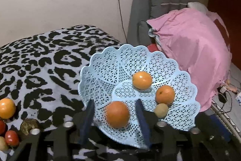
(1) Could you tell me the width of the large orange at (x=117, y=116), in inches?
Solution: 1.3in, roughly.
